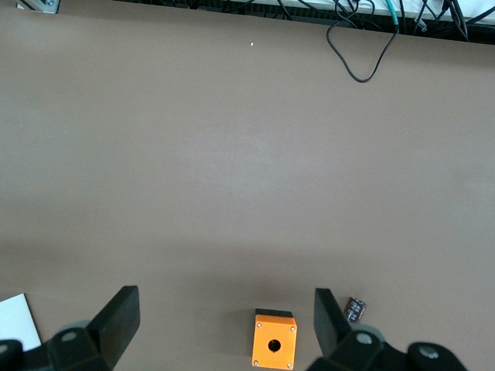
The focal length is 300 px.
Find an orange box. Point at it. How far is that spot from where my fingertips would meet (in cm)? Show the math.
Where the fingertips would meet: at (229, 295), depth ≈ 16.4 cm
Orange box: at (275, 328), depth ≈ 52.3 cm
Forward = object depth - fingertip depth = 52.3 - 16.4 = 35.9 cm
Right of the fingertips ≈ 5.7 cm
Down from the fingertips ≈ 18.9 cm
Straight-line distance = √(forward² + right² + down²) = √(35.9² + 5.7² + 18.9²) = 41.0 cm
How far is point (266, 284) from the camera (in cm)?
58.0
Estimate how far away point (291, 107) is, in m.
0.59
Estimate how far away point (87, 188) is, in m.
0.59
